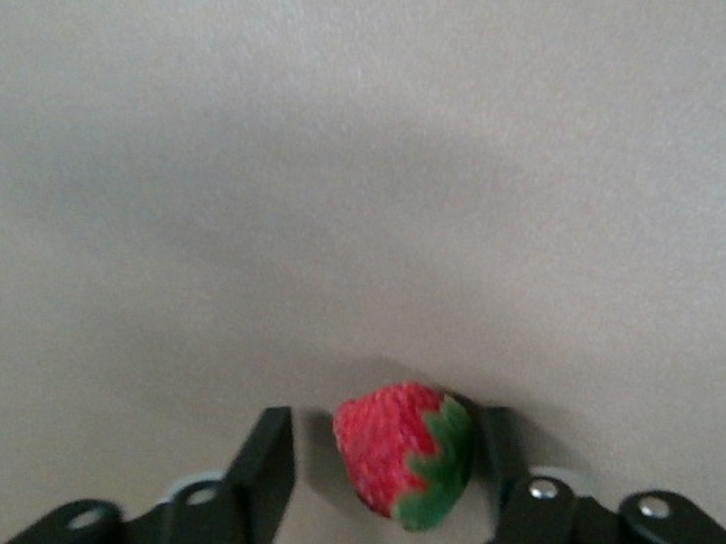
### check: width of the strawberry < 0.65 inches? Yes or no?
no

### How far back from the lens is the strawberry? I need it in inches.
It's about 5.1 inches away.

